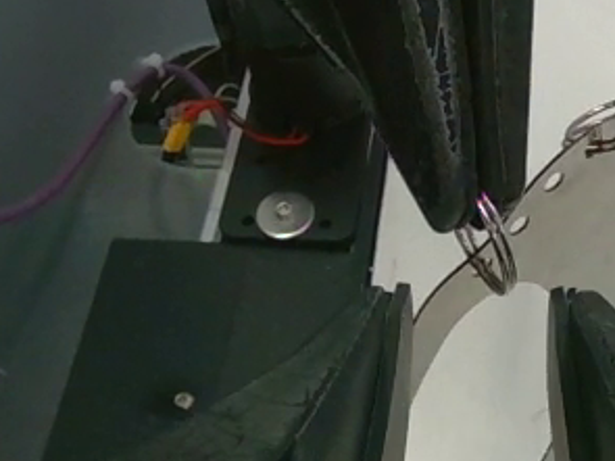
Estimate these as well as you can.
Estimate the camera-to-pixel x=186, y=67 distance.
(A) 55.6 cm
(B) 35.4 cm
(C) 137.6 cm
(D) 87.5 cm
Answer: A
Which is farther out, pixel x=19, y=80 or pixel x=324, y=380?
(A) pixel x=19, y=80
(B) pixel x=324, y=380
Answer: A
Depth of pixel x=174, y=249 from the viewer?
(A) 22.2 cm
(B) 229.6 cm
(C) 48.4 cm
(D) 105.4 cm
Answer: C
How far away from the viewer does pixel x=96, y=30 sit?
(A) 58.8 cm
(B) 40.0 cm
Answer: A
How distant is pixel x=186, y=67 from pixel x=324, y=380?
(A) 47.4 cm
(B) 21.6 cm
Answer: A
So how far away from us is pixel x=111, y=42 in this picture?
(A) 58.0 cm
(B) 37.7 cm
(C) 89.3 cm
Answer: A
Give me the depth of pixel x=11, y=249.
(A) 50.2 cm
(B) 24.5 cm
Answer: A
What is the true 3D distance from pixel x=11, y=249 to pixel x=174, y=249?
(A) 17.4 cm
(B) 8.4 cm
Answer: B
